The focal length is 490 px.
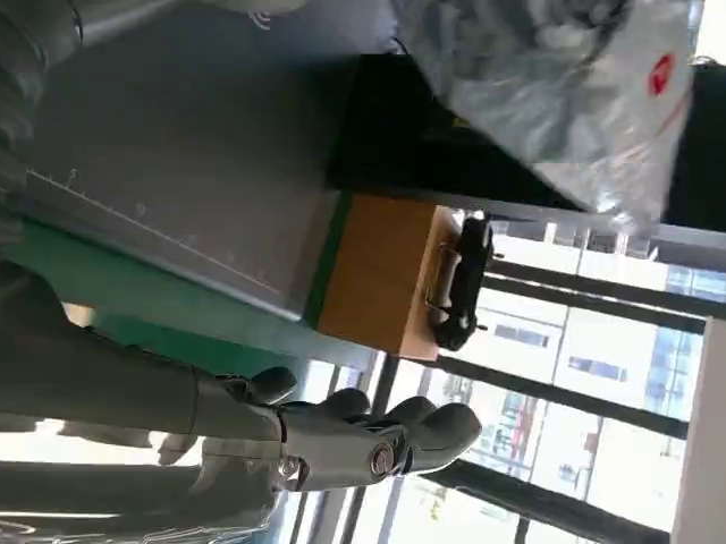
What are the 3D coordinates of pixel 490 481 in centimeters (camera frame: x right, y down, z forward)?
(73.1, 120.6, 282.1)

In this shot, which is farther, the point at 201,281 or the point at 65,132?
the point at 201,281

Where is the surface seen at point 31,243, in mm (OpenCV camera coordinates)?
(-196, -17, 284)

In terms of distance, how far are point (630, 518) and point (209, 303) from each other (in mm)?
2872

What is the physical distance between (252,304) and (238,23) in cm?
23.7

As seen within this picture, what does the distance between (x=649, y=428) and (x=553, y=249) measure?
1.272 meters

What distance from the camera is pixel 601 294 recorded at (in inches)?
119.01

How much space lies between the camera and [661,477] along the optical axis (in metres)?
2.597

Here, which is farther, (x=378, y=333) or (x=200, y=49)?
(x=378, y=333)

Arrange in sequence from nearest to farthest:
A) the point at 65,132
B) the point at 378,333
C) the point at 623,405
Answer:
1. the point at 65,132
2. the point at 378,333
3. the point at 623,405

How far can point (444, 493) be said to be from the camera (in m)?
2.934

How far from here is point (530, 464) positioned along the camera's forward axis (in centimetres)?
286.7

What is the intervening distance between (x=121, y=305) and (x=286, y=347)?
26.7cm

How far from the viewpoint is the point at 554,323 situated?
10.255 feet

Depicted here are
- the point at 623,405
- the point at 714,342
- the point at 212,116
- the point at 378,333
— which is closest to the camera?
the point at 212,116

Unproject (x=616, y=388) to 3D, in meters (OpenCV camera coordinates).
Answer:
(1.464, 0.674, 2.852)

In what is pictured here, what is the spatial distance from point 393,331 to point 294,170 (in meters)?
0.260

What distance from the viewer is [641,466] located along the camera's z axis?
2.651 meters

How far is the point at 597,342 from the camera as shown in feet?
9.794

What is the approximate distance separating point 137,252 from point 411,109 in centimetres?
31.7

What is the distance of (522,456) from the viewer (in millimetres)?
2900

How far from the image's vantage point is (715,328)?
6.676 ft

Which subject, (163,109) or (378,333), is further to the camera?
(378,333)
